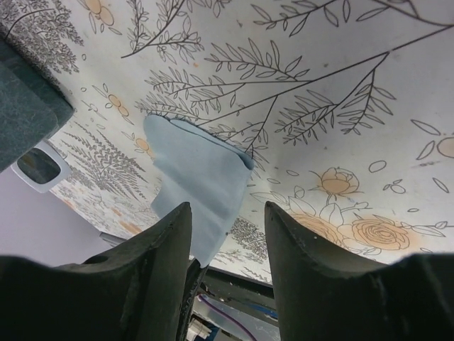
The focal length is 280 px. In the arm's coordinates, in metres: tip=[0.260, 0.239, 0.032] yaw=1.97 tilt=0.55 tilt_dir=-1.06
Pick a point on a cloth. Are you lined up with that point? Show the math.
Cloth: at (206, 172)
Where the gripper would land: (245, 182)
Error right in the picture ≈ -0.027 m
Error up in the picture ≈ -0.007 m, after correcting for the viewing angle (in raw pixels, the point is above the landing spot)
Picture right, in the arm's axes = (cos(yaw), sin(yaw)) = (cos(1.97), sin(1.97)) = (-0.389, 0.921)
Picture up, in the arm's axes = (-sin(yaw), cos(yaw)) = (-0.921, -0.389)
Move = error right × picture right + error up × picture up = -0.027 × (-0.389, 0.921) + (-0.007) × (-0.921, -0.389) = (0.017, -0.022) m
Goal = tip + move = (0.260, 0.239) + (0.017, -0.022) = (0.277, 0.217) m
Length of the move = √(0.017² + (-0.022)²) = 0.028 m
Lined up (within 0.02 m)? 0.028 ≥ 0.02, so no
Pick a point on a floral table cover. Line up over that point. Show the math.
Floral table cover: at (333, 90)
Where the gripper would land: (245, 182)
Error right in the picture ≈ 0.029 m
Error up in the picture ≈ 0.072 m
Picture right, in the arm's axes = (cos(yaw), sin(yaw)) = (cos(1.97), sin(1.97)) = (-0.389, 0.921)
Picture up, in the arm's axes = (-sin(yaw), cos(yaw)) = (-0.921, -0.389)
Move = error right × picture right + error up × picture up = 0.029 × (-0.389, 0.921) + 0.072 × (-0.921, -0.389) = (-0.078, -0.001) m
Goal = tip + move = (0.260, 0.239) + (-0.078, -0.001) = (0.182, 0.238) m
Length of the move = √((-0.078)² + (-0.001)²) = 0.078 m
Lined up before moving (within 0.02 m)? 0.078 ≥ 0.02, so no
